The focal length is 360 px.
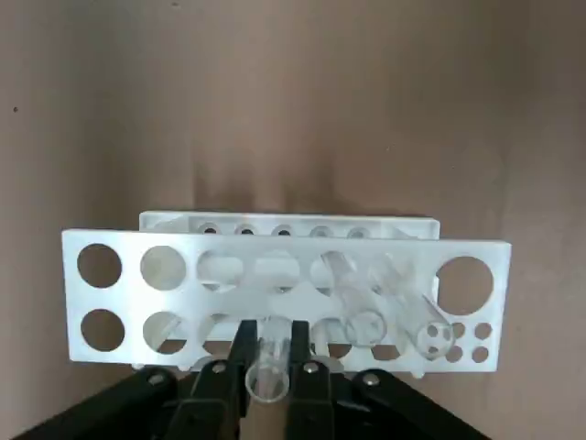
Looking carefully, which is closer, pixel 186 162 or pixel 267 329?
pixel 267 329

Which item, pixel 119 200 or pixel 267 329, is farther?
pixel 119 200

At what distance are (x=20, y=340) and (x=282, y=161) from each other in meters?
0.256

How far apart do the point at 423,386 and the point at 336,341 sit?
12.9cm

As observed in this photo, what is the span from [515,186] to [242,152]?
206mm

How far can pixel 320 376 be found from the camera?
0.340 ft

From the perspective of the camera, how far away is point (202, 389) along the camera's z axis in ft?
0.321

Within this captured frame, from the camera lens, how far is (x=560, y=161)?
26.2 cm

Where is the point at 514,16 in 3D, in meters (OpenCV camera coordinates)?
(0.154, -0.146, 0.247)

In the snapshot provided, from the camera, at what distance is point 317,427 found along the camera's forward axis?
76 millimetres

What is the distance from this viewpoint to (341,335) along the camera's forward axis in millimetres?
206

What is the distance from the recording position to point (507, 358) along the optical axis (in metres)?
0.285

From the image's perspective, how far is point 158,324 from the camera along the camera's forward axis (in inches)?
7.34

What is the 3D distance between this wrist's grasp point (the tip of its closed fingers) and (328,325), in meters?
0.047

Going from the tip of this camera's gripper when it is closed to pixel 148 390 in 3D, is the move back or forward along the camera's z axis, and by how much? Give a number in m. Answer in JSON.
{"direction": "back", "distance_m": 0.058}

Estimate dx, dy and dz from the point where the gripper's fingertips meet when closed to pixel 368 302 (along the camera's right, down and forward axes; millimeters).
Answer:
(45, -13, 20)

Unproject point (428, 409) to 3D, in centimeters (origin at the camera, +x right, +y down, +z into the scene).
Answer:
(3.4, 4.6, 8.9)

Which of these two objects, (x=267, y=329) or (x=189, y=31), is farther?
(x=189, y=31)

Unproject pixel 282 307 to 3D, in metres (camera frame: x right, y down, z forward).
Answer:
(-0.006, 0.041, 0.178)

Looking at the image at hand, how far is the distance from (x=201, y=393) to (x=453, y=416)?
0.212ft

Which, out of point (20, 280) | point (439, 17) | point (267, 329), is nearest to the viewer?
point (267, 329)

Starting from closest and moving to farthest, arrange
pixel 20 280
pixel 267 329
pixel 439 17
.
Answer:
pixel 267 329 < pixel 439 17 < pixel 20 280

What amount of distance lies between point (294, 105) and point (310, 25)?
0.185 ft

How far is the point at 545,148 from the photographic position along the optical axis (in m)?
0.260

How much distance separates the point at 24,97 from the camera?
257mm

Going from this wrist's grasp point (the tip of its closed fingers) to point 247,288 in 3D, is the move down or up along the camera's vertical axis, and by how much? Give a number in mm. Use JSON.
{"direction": "up", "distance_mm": 19}

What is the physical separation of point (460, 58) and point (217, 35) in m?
0.173
